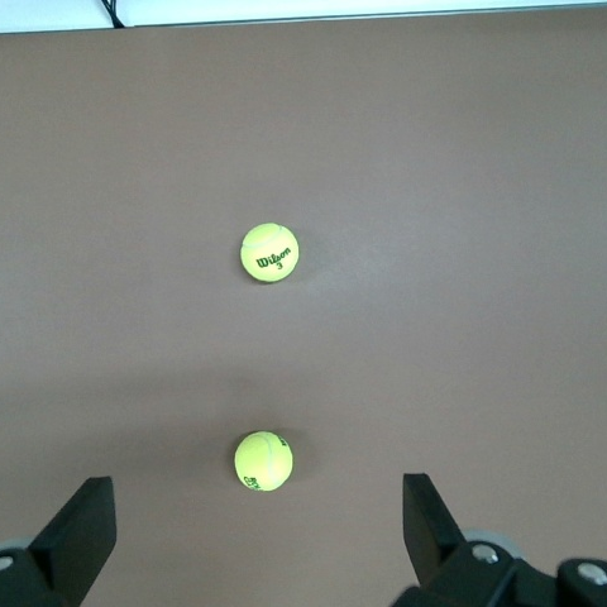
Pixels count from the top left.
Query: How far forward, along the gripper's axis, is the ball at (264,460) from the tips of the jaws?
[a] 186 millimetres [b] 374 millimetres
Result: b
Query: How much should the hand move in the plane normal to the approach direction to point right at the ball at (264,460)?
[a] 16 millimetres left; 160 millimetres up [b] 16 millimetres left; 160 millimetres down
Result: b
